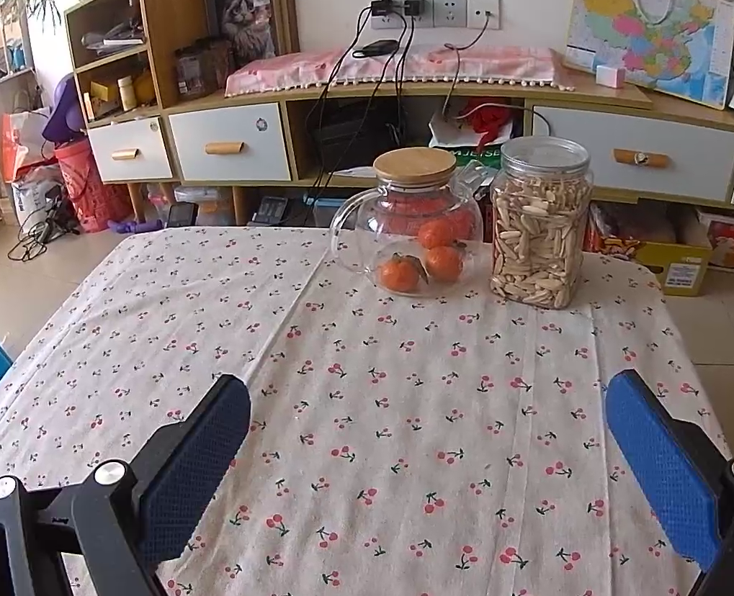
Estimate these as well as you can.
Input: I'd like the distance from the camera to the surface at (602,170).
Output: 80 centimetres
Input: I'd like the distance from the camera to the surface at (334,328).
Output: 44 centimetres
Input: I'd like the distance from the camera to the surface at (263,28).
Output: 109 centimetres
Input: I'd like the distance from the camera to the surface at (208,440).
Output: 9 centimetres
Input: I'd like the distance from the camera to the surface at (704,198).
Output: 74 centimetres
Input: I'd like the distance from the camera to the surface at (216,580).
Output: 24 centimetres
